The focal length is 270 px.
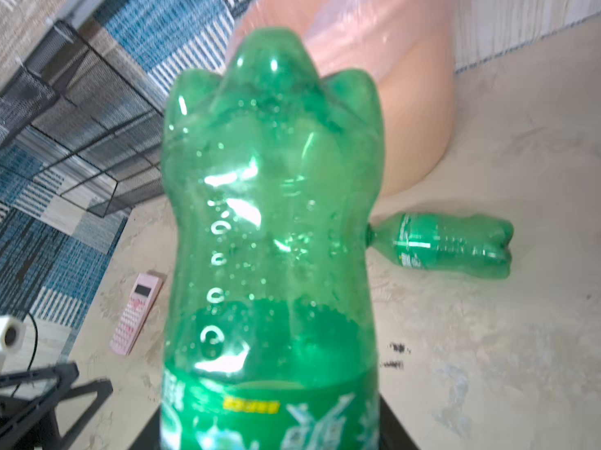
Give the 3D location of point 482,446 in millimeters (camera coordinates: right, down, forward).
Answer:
(156, 180, 257)

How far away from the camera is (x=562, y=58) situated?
411 mm

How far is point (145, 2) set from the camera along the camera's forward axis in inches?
16.66

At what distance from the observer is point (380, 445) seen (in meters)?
0.063

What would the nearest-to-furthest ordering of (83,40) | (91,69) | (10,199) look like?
(83,40) < (91,69) < (10,199)

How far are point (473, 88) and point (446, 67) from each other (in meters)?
0.184

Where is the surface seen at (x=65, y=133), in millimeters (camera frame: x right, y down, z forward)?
(-564, -208, 599)

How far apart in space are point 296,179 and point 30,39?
0.723 metres

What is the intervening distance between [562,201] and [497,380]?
0.193m

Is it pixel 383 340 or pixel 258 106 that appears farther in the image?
pixel 383 340

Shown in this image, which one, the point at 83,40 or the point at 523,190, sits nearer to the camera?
the point at 523,190

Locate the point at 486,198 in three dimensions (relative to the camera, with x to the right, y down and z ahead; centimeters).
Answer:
(22.2, -3.0, 36.1)

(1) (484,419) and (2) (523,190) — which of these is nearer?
(1) (484,419)

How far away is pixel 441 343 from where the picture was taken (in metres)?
0.307

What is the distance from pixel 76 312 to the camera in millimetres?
694

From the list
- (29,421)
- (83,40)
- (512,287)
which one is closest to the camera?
(29,421)

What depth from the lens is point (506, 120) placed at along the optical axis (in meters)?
0.402

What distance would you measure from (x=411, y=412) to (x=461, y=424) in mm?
41

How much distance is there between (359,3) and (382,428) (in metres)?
0.254

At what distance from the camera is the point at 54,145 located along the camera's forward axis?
2.072 ft

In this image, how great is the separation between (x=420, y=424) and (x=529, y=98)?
0.407m

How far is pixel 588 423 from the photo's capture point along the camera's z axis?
0.794 feet

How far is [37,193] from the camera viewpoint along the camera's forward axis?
65.4 centimetres
